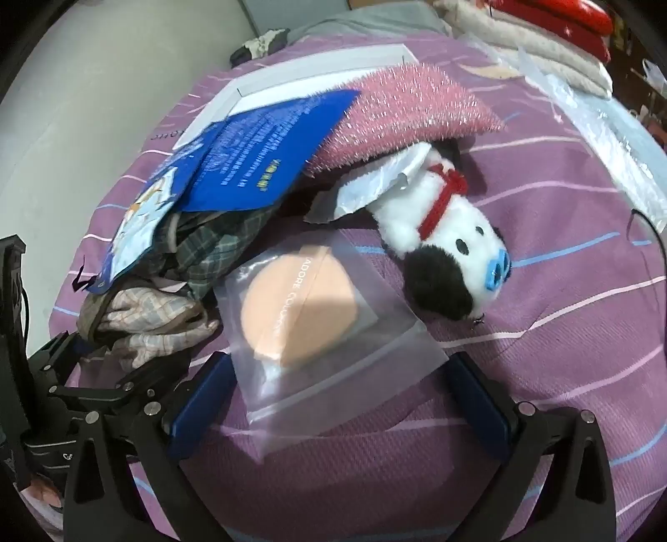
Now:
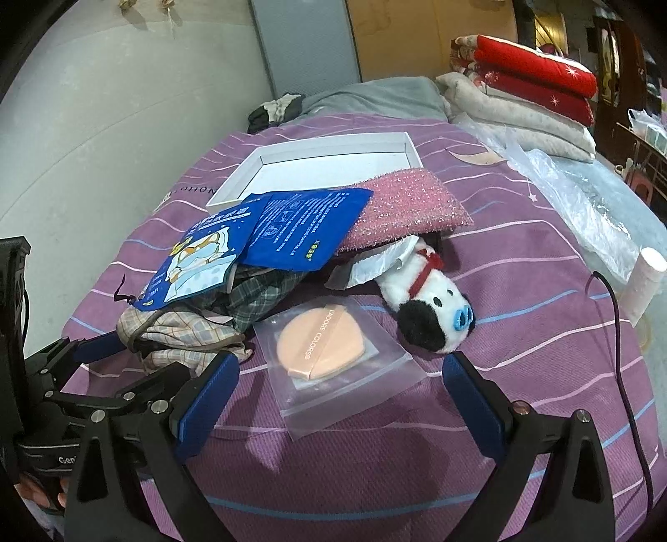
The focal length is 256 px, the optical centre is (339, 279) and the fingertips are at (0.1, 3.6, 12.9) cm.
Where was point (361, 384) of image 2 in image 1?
[355, 371]
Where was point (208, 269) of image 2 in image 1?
[140, 230]
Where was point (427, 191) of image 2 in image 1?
[437, 86]
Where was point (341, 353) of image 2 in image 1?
[325, 323]
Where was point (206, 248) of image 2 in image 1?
[150, 200]
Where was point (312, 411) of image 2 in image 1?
[289, 413]
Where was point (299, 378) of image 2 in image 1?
[271, 364]
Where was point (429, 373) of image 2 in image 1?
[449, 346]
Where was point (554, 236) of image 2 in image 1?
[593, 161]
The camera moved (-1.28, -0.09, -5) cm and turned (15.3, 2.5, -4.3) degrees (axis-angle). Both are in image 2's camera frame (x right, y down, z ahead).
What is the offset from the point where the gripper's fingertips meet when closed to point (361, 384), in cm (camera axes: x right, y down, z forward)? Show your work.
Match in image 1: (355, 371)
Lens distortion: small
Without the rotation = (355, 371) rotated by (-15.3, -2.5, 4.3) degrees = (335, 459)
Shift in y = 459 − 384 = 75 px
Pixels from centre = 459 − 279 = 180 px
Depth = (focal length × move down − pixels from centre × move ahead) / shift = (256 × (-0.09) − 180 × (-5)) / 75 = (-23.04 − (-900)) / 75 = 876.96 / 75 = 11.7 cm
Right of the camera ≈ 1.0 cm
Down from the camera ≈ 5.1 cm
Offset = (right, down, depth) − fingertips = (1.0, 5.1, 11.7) − (0.1, 3.6, 12.9) = (0.9, 1.5, -1.2) cm
Would closing now pinch that exact spot? maybe
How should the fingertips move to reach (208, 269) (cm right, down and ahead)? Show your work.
Match in image 1: (140, 230)
Lens distortion: too large to triangulate
Estimated depth ≈ 13.8 cm
Right of the camera ≈ -7.8 cm
Down from the camera ≈ -0.6 cm
Offset = (right, down, depth) − fingertips = (-7.8, -0.6, 13.8) − (0.1, 3.6, 12.9) = (-7.9, -4.2, 0.9) cm
Would closing now pinch that exact spot? no
